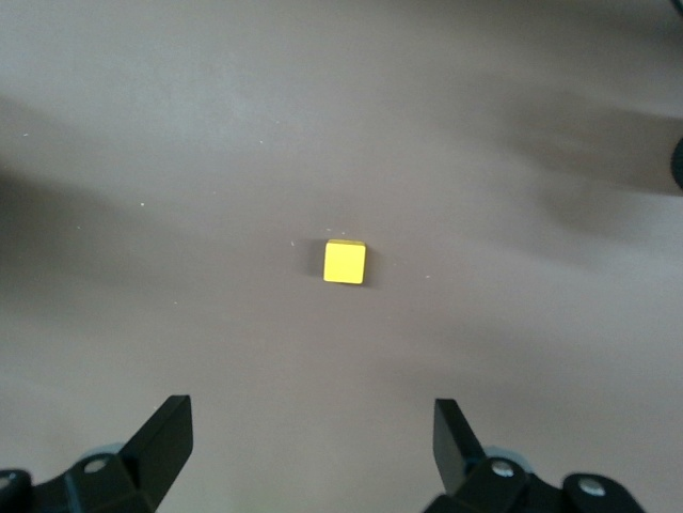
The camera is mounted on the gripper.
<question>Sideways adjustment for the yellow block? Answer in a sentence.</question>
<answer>My estimate is 16 millimeters right.</answer>
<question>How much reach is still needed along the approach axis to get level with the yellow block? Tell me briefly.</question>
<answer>Roughly 372 millimeters ahead of the tips.</answer>
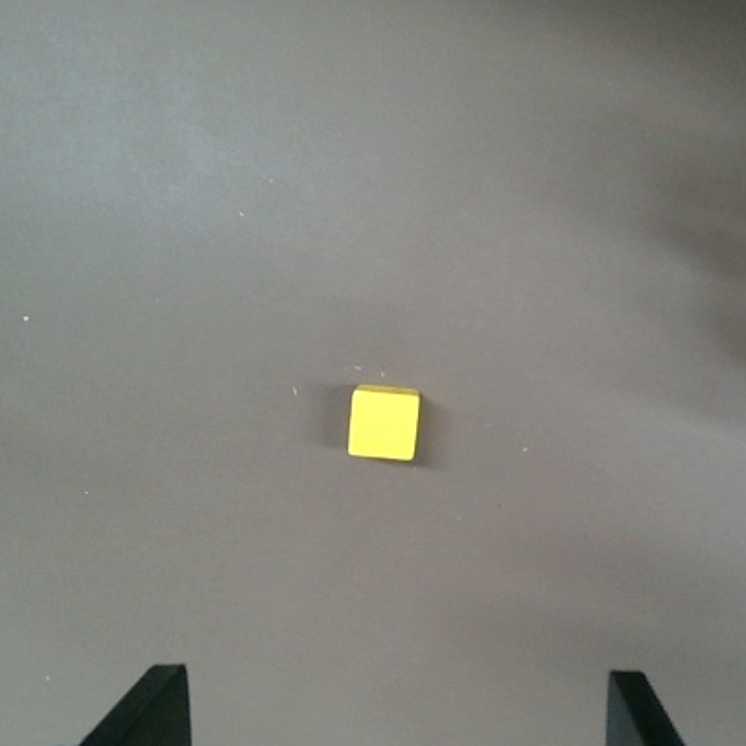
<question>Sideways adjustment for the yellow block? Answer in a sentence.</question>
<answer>My estimate is 37 millimeters left.</answer>
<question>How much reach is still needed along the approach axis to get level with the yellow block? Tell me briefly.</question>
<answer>Roughly 381 millimeters ahead of the tips.</answer>
